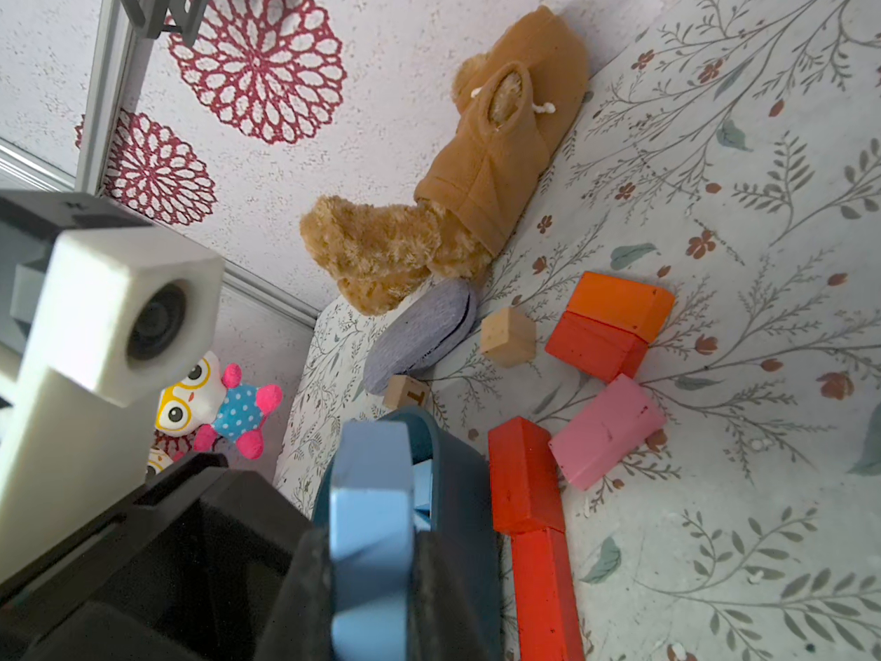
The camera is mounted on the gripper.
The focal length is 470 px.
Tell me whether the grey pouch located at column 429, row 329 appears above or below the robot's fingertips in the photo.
Above.
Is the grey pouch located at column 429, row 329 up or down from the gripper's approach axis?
down
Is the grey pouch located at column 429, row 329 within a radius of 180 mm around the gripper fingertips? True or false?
False.
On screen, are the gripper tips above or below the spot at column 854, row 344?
Below.
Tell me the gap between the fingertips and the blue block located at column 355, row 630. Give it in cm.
1.8
